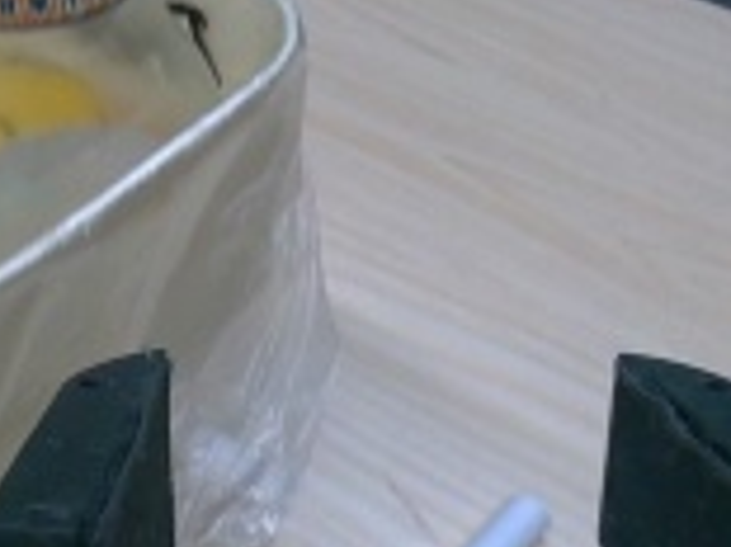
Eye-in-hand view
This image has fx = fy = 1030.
Question: How far back from the lens is the table at column 719, row 223?
A. 37cm
B. 63cm
Answer: A. 37cm

Question: whats closer to the camera the surface at column 728, row 77 or the bottle at column 11, row 11
A. the bottle at column 11, row 11
B. the surface at column 728, row 77
Answer: A. the bottle at column 11, row 11

Question: Need to know the nearer one: the surface at column 690, row 167 or the surface at column 106, row 101.
A. the surface at column 106, row 101
B. the surface at column 690, row 167
Answer: A. the surface at column 106, row 101

Question: i need the depth for the surface at column 384, row 223
A. 64cm
B. 20cm
C. 36cm
D. 113cm
Answer: C. 36cm

Question: Is distance camera to the surface at column 341, row 153 smaller than 69cm?
A. No
B. Yes
Answer: B. Yes

Question: How far into the scene is the surface at column 176, row 327, counting from the camera?
A. 17cm
B. 11cm
Answer: A. 17cm

